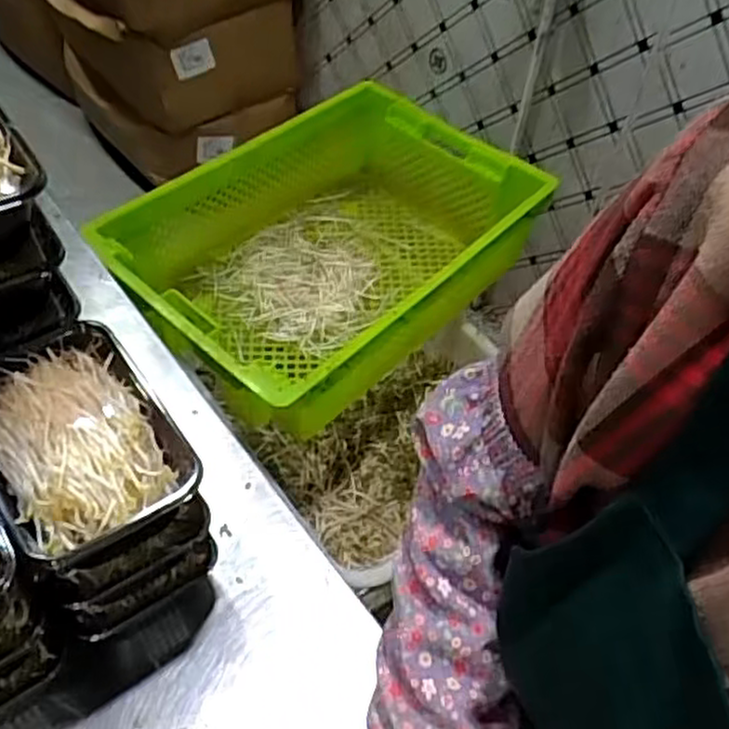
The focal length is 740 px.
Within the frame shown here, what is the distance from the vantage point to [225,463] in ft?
2.345

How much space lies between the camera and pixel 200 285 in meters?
1.195

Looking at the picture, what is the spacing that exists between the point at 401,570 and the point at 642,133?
1.227 m

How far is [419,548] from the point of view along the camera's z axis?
455 mm

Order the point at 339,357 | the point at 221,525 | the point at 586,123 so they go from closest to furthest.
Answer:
the point at 221,525, the point at 339,357, the point at 586,123

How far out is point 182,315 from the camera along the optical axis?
0.935m

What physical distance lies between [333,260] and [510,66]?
704mm

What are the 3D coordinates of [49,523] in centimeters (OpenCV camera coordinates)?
(-20.5, 10.4, 48.1)

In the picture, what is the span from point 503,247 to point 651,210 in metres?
0.881

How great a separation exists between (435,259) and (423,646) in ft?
2.975

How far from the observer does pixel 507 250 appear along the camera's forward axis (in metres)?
1.158

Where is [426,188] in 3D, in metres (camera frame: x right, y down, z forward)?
(0.114, -0.324, 1.359)

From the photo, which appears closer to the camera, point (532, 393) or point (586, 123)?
point (532, 393)

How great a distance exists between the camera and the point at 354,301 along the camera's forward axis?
1.192 meters

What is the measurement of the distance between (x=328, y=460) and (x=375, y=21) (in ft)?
4.078

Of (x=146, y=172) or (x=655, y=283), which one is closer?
(x=655, y=283)

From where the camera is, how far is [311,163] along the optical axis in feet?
4.310

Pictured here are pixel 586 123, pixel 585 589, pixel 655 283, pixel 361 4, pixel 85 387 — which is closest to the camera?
pixel 655 283

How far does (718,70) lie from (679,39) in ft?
0.283

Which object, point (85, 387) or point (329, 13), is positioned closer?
point (85, 387)

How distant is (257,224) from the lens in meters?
1.322

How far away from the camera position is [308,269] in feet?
3.942

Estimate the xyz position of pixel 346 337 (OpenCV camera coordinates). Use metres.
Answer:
(-0.028, -0.043, 1.150)
